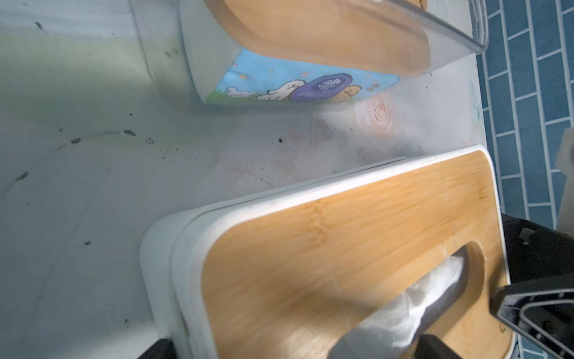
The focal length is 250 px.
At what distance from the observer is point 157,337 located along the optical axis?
4.80 inches

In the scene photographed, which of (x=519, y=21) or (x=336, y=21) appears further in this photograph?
(x=519, y=21)

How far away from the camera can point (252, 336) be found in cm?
7.8

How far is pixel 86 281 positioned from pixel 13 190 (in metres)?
0.04

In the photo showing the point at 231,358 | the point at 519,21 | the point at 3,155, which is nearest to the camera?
the point at 231,358

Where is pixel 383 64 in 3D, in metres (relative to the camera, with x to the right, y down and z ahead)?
(0.053, -0.058, 0.139)

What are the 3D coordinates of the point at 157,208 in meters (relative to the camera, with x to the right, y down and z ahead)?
(-0.067, 0.015, 0.132)

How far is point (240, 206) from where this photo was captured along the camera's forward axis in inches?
3.37

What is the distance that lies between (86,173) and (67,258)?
0.04 meters

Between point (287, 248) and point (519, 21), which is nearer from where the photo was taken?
point (287, 248)

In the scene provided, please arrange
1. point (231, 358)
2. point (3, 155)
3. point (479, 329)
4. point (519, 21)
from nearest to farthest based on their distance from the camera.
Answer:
1. point (231, 358)
2. point (3, 155)
3. point (479, 329)
4. point (519, 21)

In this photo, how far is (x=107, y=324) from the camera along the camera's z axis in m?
0.11

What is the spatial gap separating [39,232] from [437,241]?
7.47 inches

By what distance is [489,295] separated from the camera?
16.0 centimetres

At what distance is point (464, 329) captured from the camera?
5.54 inches

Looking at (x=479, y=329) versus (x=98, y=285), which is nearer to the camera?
(x=98, y=285)

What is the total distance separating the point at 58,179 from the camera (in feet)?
0.36

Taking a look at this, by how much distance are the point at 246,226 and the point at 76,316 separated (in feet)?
0.29

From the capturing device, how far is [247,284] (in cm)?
8.0

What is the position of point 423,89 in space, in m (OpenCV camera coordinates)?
(0.195, -0.119, 0.360)

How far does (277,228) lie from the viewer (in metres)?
0.09

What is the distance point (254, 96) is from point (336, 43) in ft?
0.18
